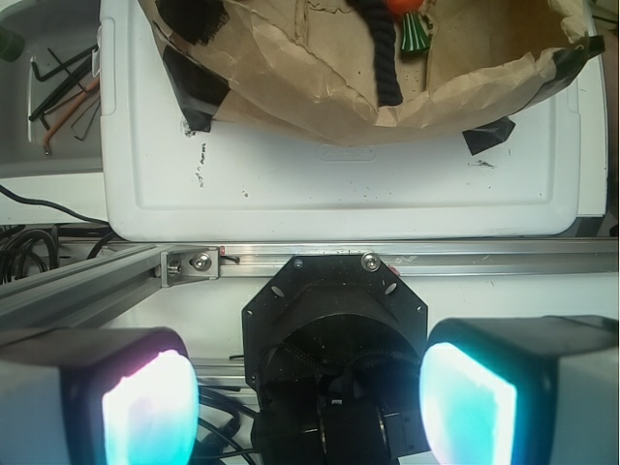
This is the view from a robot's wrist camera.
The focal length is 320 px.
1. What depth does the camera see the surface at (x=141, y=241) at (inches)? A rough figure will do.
12in
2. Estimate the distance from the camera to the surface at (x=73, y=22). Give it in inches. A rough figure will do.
12in
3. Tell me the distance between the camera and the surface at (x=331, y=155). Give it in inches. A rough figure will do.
11in
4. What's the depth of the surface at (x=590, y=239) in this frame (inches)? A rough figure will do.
11in
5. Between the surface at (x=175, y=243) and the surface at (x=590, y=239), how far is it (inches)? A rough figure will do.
16in
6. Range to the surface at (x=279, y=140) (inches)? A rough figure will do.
11in
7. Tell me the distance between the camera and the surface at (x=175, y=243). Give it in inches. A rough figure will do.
11in
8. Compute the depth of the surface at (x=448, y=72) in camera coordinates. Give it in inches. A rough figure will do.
11in
